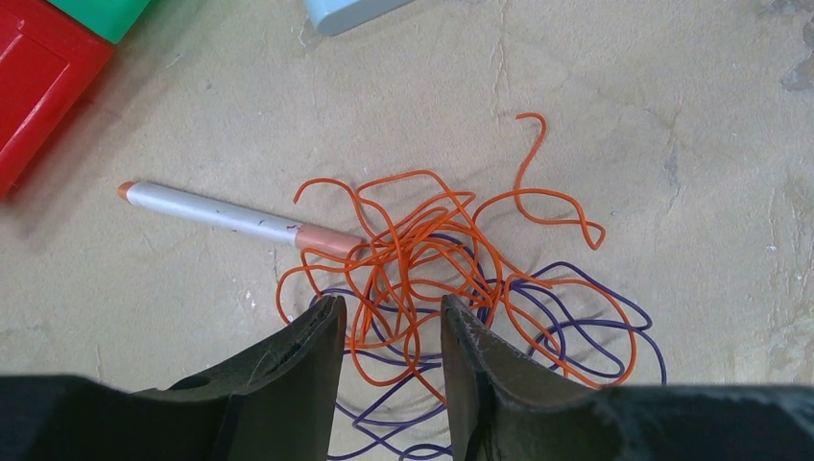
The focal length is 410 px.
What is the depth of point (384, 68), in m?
0.206
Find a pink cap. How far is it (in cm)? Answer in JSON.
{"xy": [321, 239], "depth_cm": 20.2}
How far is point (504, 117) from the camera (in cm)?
20.5
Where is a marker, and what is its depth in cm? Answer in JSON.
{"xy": [168, 201], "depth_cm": 20.2}
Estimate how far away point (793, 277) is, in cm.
20.3
